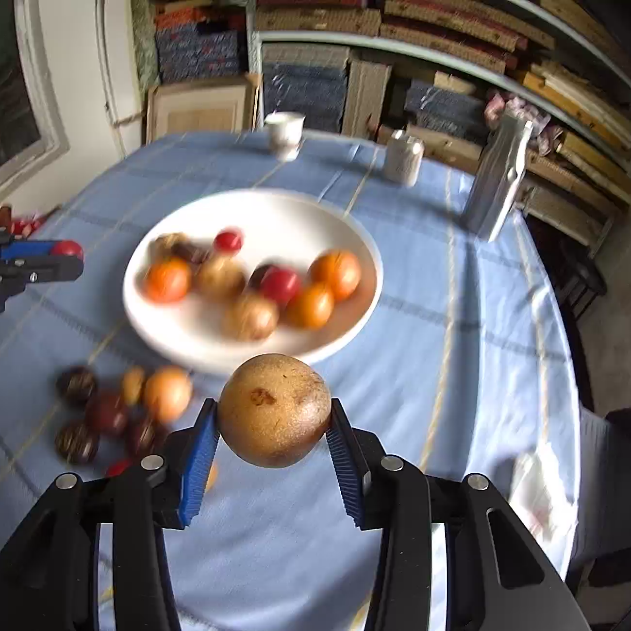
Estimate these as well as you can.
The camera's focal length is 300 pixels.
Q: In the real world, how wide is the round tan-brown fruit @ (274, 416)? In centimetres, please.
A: Approximately 4.0 cm.
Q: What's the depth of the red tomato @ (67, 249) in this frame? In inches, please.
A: Approximately 6.5 in.
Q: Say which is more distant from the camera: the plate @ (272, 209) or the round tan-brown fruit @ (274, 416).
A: The plate.
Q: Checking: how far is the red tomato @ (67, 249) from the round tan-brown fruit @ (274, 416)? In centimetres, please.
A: Approximately 17.8 cm.
